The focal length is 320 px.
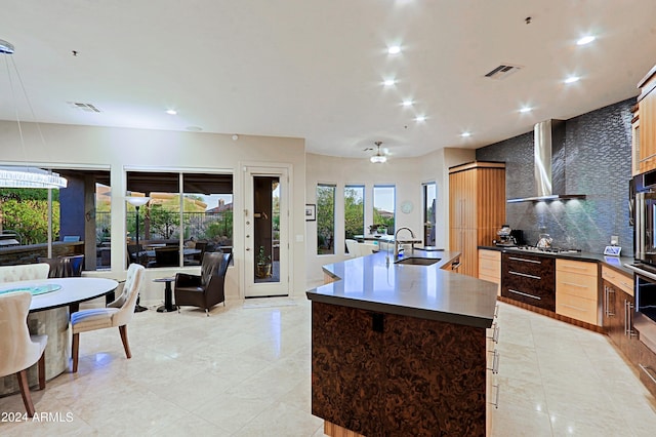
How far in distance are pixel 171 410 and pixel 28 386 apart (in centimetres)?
121

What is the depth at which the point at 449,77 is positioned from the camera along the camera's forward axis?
3383mm

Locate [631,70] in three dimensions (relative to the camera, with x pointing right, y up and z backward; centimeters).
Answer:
(305, 149, -318)

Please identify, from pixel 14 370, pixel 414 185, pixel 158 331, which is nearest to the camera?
pixel 14 370

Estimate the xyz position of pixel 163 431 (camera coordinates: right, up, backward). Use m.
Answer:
(-1.11, -1.43, -2.13)

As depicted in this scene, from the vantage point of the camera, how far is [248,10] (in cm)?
232

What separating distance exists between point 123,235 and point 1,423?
3463 millimetres

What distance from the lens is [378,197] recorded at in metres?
8.09

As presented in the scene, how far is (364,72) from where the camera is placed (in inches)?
129

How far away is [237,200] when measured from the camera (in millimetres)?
5672

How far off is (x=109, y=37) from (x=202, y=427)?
124 inches

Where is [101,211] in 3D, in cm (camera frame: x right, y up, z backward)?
(-379, 11, -530)

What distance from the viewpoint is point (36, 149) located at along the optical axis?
500 centimetres

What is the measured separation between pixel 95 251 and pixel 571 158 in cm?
768

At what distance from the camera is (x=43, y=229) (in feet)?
16.5

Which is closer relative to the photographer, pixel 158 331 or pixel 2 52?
pixel 2 52

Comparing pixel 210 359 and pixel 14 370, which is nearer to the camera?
pixel 14 370

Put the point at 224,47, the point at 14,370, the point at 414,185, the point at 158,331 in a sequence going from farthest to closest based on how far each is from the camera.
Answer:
the point at 414,185 → the point at 158,331 → the point at 224,47 → the point at 14,370

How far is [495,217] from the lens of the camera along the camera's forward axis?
19.8ft

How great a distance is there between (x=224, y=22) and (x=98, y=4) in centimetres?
85

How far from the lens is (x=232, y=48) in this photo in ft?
9.30

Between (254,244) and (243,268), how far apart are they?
0.47 m
